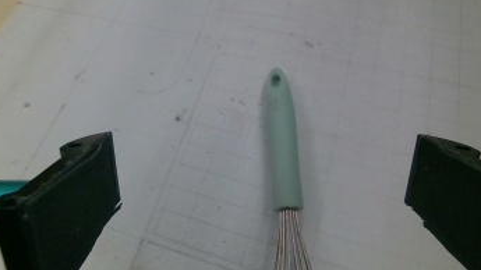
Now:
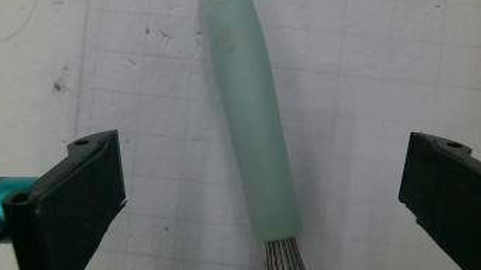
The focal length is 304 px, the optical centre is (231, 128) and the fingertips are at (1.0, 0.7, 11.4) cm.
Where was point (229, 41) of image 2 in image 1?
[276, 104]
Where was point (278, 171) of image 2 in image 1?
[292, 171]
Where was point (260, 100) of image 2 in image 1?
[287, 135]
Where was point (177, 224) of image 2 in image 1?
[226, 206]
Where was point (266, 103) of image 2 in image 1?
[291, 137]
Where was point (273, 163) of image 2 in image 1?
[290, 167]
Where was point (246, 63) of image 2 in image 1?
[283, 116]
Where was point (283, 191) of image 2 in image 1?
[293, 181]
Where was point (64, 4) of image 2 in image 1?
[192, 81]
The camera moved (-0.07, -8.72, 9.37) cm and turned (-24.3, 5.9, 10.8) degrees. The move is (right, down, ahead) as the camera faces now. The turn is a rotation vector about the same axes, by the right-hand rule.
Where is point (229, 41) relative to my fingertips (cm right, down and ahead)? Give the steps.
Match in image 1: (276, 104)
Lens distortion: small
Without the rotation = (276, 104) rotated by (24.3, -5.9, -10.8) degrees = (229, -44)
Shift in y = -44 − 41 = -85 px
Pixels from centre = -44 − 128 = -172 px
Depth = (focal length × move down − pixels from centre × move ahead) / shift = (304 × (-8.72) − (-172) × 9.37) / (-85) = (-2650.88 − (-1611.64)) / (-85) = -1039.24 / (-85) = 12.2 cm
Right of the camera = (x − centre x) × depth / focal length = (229 − 231) × 12.2 / 304 = -0.1 cm
Down from the camera = (y − centre y) × depth / focal length = (41 − 128) × 12.2 / 304 = -3.5 cm
From the fingertips = (right, down, depth) − fingertips = (-0.1, -3.5, 12.2) − (1.0, 0.7, 11.4) = (-1.1, -4.2, 0.8) cm
Would closing now pinch that exact spot? no
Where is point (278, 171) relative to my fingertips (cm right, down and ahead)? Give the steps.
Match in image 1: (292, 171)
Lens distortion: small
Without the rotation = (292, 171) rotated by (24.3, -5.9, -10.8) degrees = (256, 31)
Shift in y = 31 − 171 = -140 px
Pixels from centre = 31 − 128 = -97 px
Depth = (focal length × move down − pixels from centre × move ahead) / shift = (304 × (-8.72) − (-97) × 9.37) / (-140) = (-2650.88 − (-908.89)) / (-140) = -1741.99 / (-140) = 12.4 cm
Right of the camera = (x − centre x) × depth / focal length = (278 − 231) × 12.4 / 304 = 1.9 cm
Down from the camera = (y − centre y) × depth / focal length = (171 − 128) × 12.4 / 304 = 1.8 cm
From the fingertips = (right, down, depth) − fingertips = (1.9, 1.8, 12.4) − (1.0, 0.7, 11.4) = (0.9, 1.1, 1.0) cm
Would closing now pinch that exact spot? maybe
